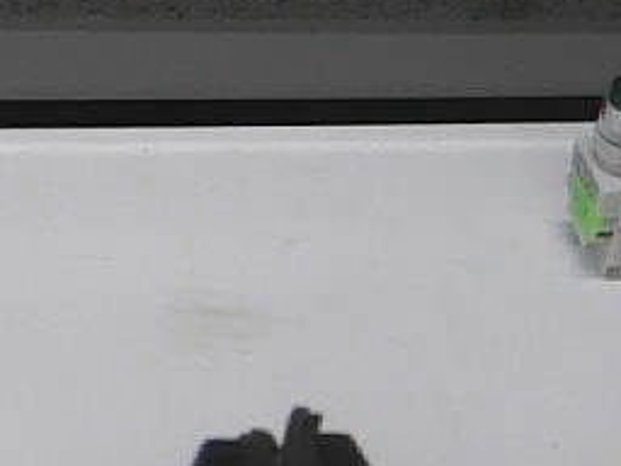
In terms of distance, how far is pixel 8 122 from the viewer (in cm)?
54.3

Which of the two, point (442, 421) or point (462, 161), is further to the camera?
point (462, 161)

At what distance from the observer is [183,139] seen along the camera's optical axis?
1.769ft

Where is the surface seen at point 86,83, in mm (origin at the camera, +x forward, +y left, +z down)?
(539, 102, -68)

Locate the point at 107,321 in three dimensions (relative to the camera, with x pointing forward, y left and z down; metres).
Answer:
(0.444, 0.076, 0.033)

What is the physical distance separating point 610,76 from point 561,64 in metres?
0.03

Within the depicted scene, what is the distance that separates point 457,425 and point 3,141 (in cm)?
24.1

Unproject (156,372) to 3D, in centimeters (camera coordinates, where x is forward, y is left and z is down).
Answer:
(42.5, 5.5, 5.0)

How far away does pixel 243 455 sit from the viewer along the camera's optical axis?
116 mm

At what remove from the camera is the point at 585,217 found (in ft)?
1.57

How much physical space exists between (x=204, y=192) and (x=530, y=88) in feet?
0.56

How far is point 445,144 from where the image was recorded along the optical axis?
0.56 metres

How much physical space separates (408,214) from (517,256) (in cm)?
5.0

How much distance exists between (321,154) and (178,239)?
9.0 cm

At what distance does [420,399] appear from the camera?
429 mm

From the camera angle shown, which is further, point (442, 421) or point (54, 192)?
point (54, 192)

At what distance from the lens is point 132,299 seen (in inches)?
17.88

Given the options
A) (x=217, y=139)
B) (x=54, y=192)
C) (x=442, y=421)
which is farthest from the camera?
(x=217, y=139)

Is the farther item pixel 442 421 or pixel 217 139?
pixel 217 139

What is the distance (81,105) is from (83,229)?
0.09m

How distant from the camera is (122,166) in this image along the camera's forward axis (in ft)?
1.70

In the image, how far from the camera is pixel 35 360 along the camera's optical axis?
0.42 meters

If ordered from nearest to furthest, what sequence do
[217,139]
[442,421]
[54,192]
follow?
1. [442,421]
2. [54,192]
3. [217,139]
